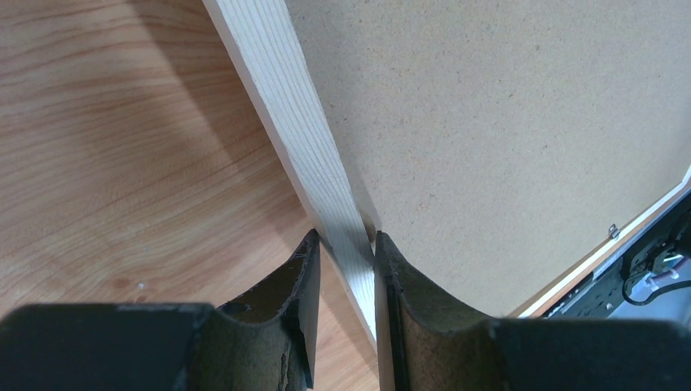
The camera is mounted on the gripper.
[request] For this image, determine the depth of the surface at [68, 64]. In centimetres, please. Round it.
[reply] 10
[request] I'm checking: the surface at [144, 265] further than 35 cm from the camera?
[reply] No.
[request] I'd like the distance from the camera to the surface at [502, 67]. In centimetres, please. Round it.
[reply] 16
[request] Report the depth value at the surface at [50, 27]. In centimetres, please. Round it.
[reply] 10
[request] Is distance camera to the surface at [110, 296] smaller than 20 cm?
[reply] Yes.
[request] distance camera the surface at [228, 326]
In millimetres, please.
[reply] 40
